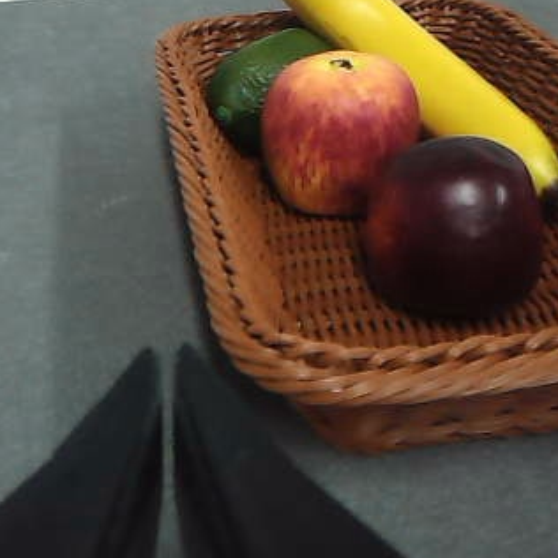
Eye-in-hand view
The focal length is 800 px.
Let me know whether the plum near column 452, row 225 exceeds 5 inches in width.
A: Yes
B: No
B
